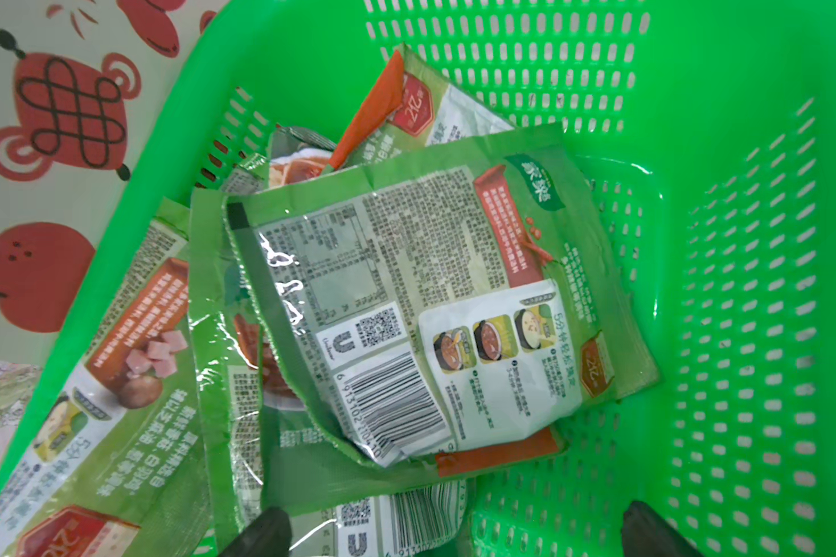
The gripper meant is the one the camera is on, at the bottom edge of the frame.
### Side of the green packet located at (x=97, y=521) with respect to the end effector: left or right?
left

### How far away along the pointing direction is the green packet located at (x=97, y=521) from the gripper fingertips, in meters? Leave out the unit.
0.021

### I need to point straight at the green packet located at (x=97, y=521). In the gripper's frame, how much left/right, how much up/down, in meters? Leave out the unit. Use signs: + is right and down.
[-0.120, 0.030]

